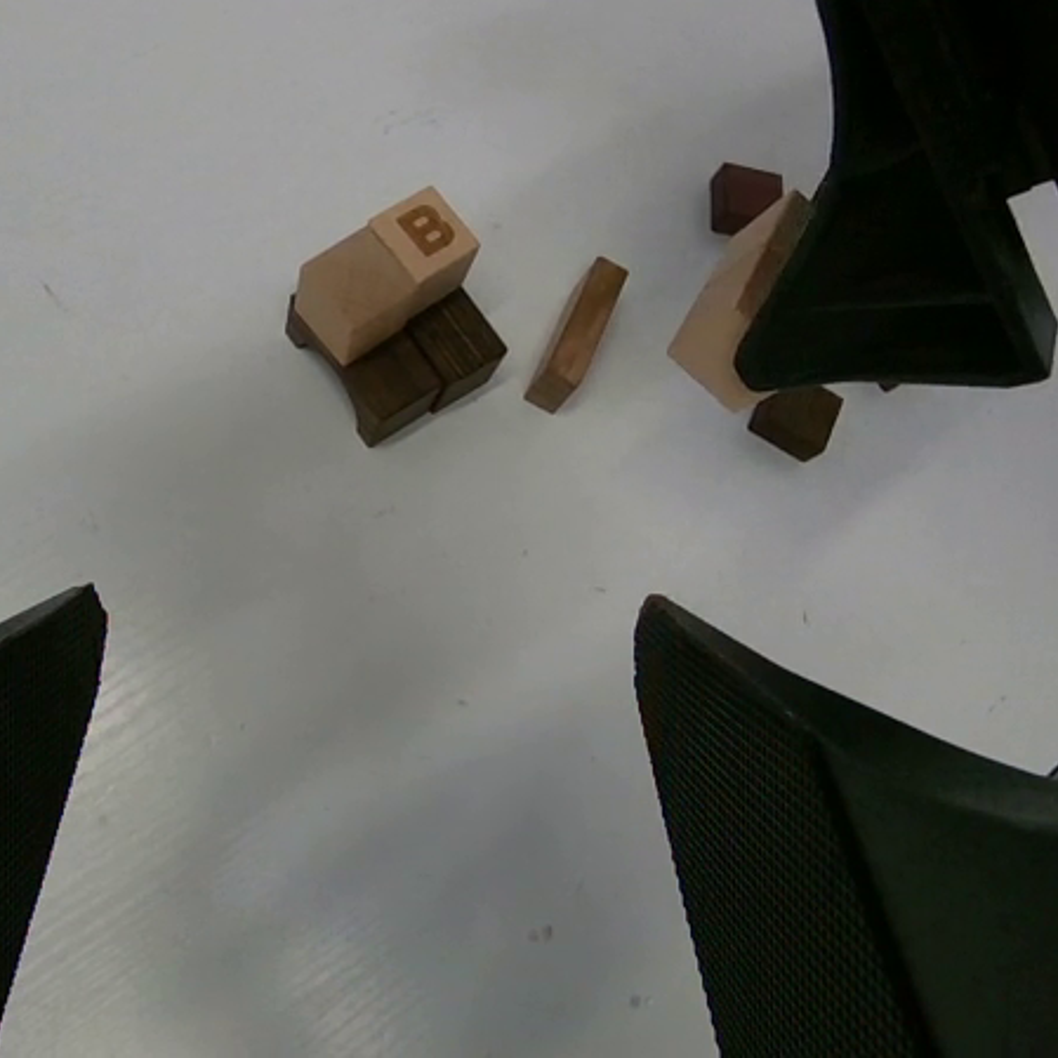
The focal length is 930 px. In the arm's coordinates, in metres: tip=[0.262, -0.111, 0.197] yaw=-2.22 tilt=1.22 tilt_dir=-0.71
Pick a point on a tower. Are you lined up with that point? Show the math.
Tower: at (399, 321)
Going straight down, the gripper lands at: (294, 721)
Offset right in the image ≈ 0.028 m
Offset up in the image ≈ 0.138 m
Image right, in the arm's axes = (cos(yaw), sin(yaw)) = (cos(-2.22), sin(-2.22)) = (-0.605, -0.797)
Image up, in the arm's axes = (-sin(yaw), cos(yaw)) = (0.797, -0.605)
Move = offset right × image right + offset up × image up = 0.028 × (-0.605, -0.797) + 0.138 × (0.797, -0.605) = (0.093, -0.106) m
Goal = tip + move = (0.262, -0.111) + (0.093, -0.106) = (0.355, -0.217) m
Length of the move = √(0.093² + (-0.106)²) = 0.141 m
Lined up (within 0.02 m)? 0.141 ≥ 0.02, so no
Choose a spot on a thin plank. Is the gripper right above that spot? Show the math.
Thin plank: at (576, 333)
Going straight down, the gripper lands at: (294, 721)
Offset right in the image ≈ 0.100 m
Offset up in the image ≈ 0.149 m
Image right, in the arm's axes = (cos(yaw), sin(yaw)) = (cos(-2.22), sin(-2.22)) = (-0.605, -0.797)
Image up, in the arm's axes = (-sin(yaw), cos(yaw)) = (0.797, -0.605)
Move = offset right × image right + offset up × image up = 0.100 × (-0.605, -0.797) + 0.149 × (0.797, -0.605) = (0.058, -0.170) m
Goal = tip + move = (0.262, -0.111) + (0.058, -0.170) = (0.320, -0.281) m
Length of the move = √(0.058² + (-0.170)²) = 0.180 m
Lined up (within 0.02 m)? 0.180 ≥ 0.02, so no
